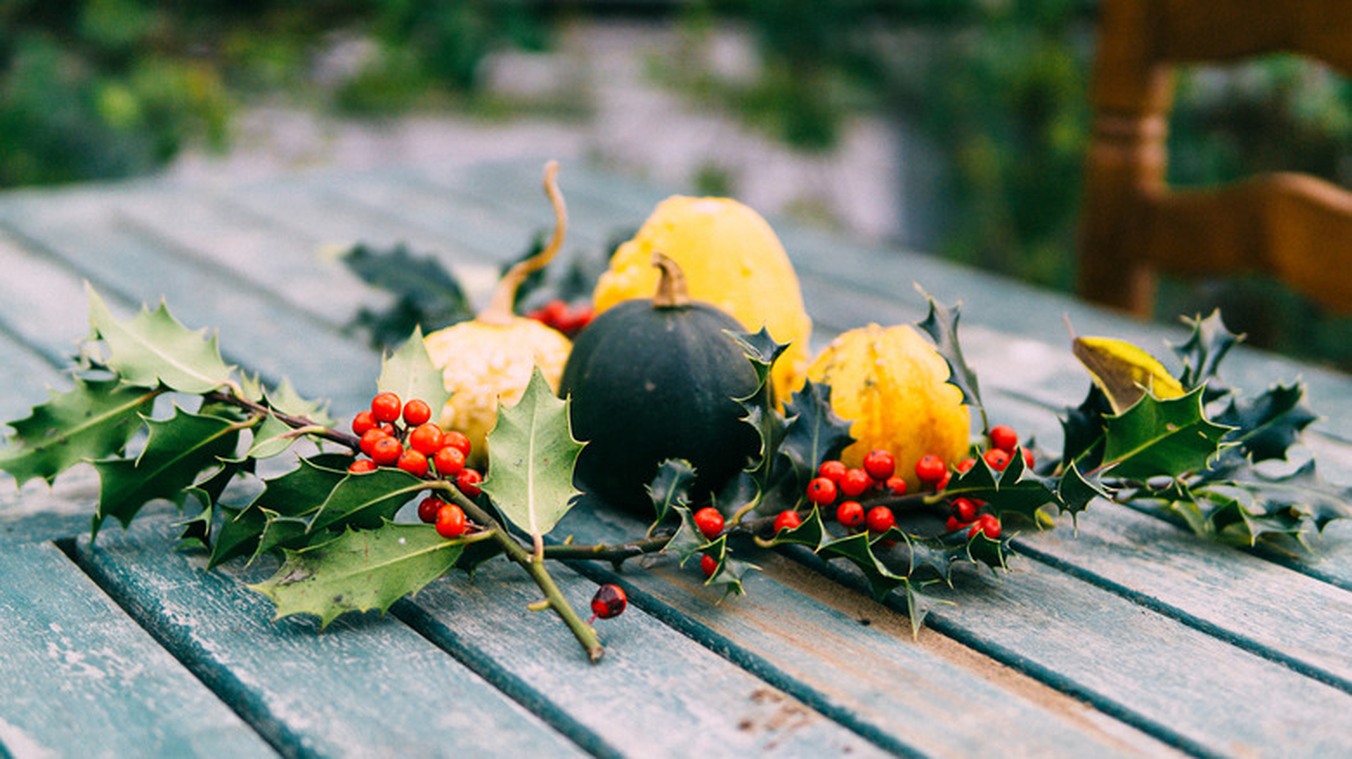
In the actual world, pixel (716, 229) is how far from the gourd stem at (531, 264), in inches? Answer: Looks like 2.6 in.
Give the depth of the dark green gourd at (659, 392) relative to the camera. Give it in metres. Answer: The dark green gourd at (659, 392) sits about 0.562 m away.
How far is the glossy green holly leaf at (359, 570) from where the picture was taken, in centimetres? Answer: Looks like 50.0 cm.
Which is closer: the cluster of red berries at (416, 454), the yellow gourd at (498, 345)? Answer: The cluster of red berries is the nearer one.
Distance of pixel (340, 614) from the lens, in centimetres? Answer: Approximately 50.9 cm.
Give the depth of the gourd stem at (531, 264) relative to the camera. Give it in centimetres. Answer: Its depth is about 64.7 cm.
